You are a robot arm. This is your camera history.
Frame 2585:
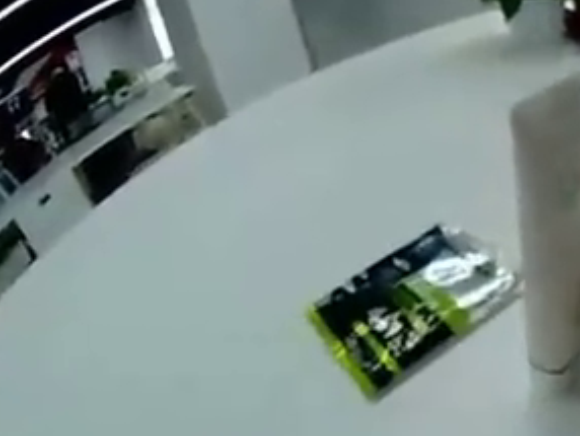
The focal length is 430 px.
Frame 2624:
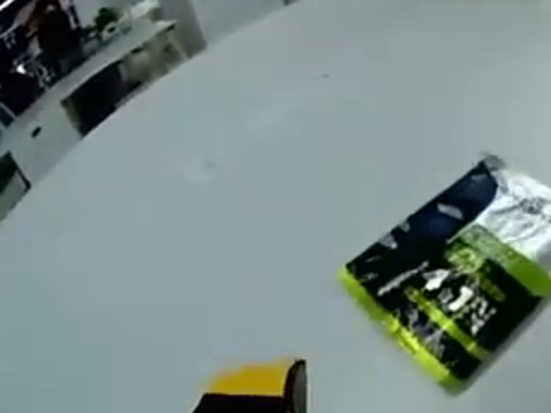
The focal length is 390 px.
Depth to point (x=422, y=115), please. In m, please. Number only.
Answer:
0.362
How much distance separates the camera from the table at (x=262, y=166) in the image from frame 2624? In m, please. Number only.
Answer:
0.409
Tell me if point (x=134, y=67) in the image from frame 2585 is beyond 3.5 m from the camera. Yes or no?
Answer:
yes
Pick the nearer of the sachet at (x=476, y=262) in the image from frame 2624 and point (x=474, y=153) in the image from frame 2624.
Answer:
sachet at (x=476, y=262) in the image from frame 2624
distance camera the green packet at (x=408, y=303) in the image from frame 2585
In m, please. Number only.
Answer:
0.315
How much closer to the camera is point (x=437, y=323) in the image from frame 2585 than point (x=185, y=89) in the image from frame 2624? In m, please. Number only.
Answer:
0.460
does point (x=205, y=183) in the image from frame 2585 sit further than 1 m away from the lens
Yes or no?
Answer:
no
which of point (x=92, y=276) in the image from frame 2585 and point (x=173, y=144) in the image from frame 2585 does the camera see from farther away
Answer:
point (x=173, y=144) in the image from frame 2585
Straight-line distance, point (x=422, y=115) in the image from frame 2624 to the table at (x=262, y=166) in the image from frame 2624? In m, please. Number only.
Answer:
0.173
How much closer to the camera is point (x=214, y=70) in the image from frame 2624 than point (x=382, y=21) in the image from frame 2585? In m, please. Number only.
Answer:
2.119
